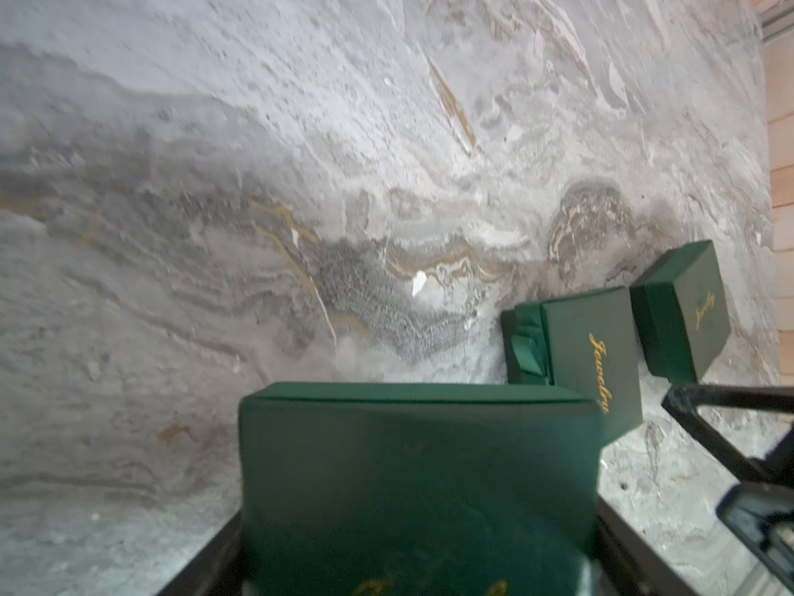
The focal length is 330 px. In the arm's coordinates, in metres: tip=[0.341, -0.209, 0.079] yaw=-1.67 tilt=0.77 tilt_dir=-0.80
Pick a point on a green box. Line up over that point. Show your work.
Green box: pixel (567, 338)
Where the gripper would land: (424, 493)
Offset right in the picture ~ 0.104 m
Offset up in the picture ~ 0.041 m
Picture right, in the arm's axes = (cos(yaw), sin(yaw)) = (cos(-1.67), sin(-1.67)) = (-0.099, -0.995)
Picture up, in the arm's axes = (-sin(yaw), cos(yaw)) = (0.995, -0.099)
Move = offset right * picture right + offset up * picture up = 0.104 * (-0.099, -0.995) + 0.041 * (0.995, -0.099) = (0.030, -0.108) m
New position = tip + move = (0.341, -0.209) + (0.030, -0.108) = (0.371, -0.317) m
Distance to move = sqrt(0.030**2 + (-0.108)**2) = 0.112 m
Lined up before moving (within 0.02 m)? 0.112 >= 0.02, so no
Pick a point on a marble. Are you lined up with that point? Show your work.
Marble: pixel (262, 193)
Where the gripper would land: (424, 493)
Offset right in the picture ~ -0.040 m
Offset up in the picture ~ 0.095 m
Picture right, in the arm's axes = (cos(yaw), sin(yaw)) = (cos(-1.67), sin(-1.67)) = (-0.099, -0.995)
Picture up, in the arm's axes = (-sin(yaw), cos(yaw)) = (0.995, -0.099)
Move = offset right * picture right + offset up * picture up = -0.040 * (-0.099, -0.995) + 0.095 * (0.995, -0.099) = (0.098, 0.030) m
New position = tip + move = (0.341, -0.209) + (0.098, 0.030) = (0.439, -0.179) m
Distance to move = sqrt(0.098**2 + 0.030**2) = 0.102 m
Lined up (within 0.02 m)? 0.102 >= 0.02, so no
